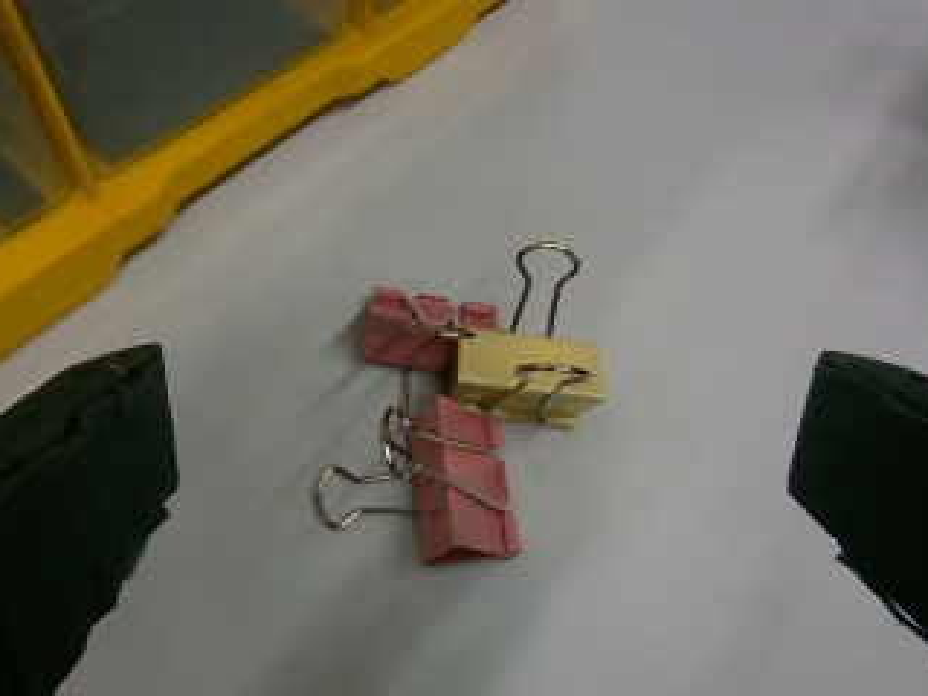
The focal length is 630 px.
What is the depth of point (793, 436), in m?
0.208
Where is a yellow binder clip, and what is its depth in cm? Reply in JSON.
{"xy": [529, 378], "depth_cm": 17.4}
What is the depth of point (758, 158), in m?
0.274
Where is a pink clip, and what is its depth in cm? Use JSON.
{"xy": [468, 529], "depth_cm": 16.6}
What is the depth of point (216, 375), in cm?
19.3
